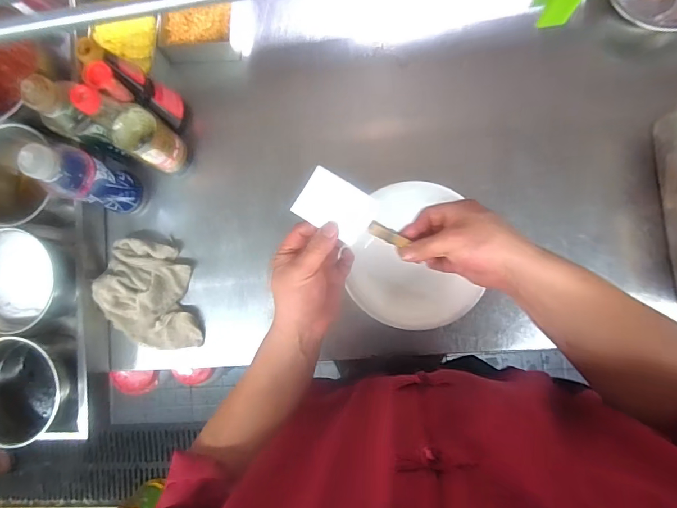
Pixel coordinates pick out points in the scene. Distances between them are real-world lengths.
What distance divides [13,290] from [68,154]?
290mm

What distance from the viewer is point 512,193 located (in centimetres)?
68.7

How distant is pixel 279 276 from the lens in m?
0.451

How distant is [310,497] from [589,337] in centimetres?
26.8

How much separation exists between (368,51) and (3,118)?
0.584 meters

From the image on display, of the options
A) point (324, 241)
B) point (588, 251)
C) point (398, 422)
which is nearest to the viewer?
point (398, 422)

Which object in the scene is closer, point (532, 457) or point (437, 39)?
point (532, 457)

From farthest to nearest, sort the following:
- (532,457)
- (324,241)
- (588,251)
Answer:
(588,251) > (324,241) > (532,457)

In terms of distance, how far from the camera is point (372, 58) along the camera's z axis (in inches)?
27.06

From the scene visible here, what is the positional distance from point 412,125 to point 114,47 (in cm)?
50.0

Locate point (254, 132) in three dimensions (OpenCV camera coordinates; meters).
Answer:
(-0.141, -0.201, 0.688)

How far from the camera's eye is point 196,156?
0.708 m

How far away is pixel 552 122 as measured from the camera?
0.677m

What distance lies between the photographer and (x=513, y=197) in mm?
686

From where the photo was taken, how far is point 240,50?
2.251 feet

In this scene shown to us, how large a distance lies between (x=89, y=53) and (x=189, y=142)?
0.231 meters

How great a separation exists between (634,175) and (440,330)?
37.0 cm

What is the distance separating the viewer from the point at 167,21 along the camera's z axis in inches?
27.16

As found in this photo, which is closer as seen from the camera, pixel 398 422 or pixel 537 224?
pixel 398 422

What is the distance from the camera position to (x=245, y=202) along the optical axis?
2.234 feet

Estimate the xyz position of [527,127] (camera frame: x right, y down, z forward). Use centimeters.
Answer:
(29.1, -19.6, 68.4)

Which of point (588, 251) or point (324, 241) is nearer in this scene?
point (324, 241)

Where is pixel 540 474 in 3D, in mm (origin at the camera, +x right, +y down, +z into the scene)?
(122, 134, 269)
